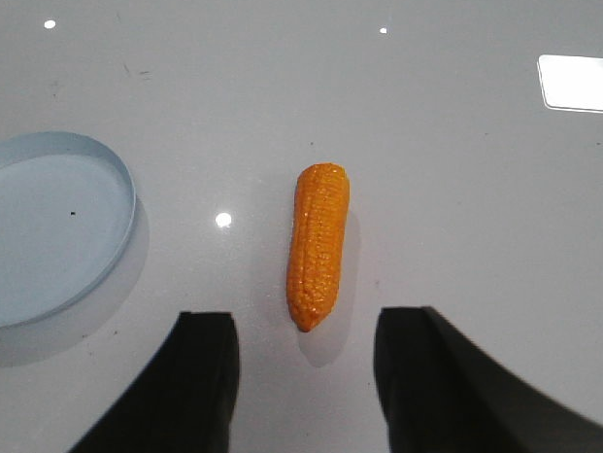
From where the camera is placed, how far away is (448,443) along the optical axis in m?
0.078

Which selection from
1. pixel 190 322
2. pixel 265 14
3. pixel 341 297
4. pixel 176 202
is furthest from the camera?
pixel 265 14

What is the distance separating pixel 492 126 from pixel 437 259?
15.6cm

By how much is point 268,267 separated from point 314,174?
83 millimetres

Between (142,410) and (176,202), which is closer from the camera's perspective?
(142,410)

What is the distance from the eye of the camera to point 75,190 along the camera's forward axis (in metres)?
0.423

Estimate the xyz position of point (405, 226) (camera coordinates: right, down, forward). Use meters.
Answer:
(0.087, 0.000, 0.401)

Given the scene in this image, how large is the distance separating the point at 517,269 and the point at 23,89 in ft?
1.632

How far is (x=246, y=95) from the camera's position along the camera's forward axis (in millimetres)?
480

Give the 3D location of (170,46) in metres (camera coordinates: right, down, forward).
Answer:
(-0.143, -0.197, 0.520)

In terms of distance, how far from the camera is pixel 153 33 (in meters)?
0.531

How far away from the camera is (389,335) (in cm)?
10.4

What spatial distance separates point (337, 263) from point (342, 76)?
0.233 m

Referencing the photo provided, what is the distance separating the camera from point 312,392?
0.335 m

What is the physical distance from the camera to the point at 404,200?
0.414m

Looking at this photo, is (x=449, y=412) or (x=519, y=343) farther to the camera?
(x=519, y=343)

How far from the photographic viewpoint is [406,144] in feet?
1.460

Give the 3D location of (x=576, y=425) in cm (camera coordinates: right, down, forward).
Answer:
(4.1, 3.0, 7.3)

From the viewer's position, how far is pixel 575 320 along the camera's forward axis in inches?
14.13

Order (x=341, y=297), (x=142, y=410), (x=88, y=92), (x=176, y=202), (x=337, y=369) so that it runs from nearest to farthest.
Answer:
(x=142, y=410) < (x=337, y=369) < (x=341, y=297) < (x=176, y=202) < (x=88, y=92)

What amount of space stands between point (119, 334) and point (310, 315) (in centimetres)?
14.4

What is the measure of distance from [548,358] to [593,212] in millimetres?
139

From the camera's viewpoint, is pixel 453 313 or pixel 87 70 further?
pixel 87 70
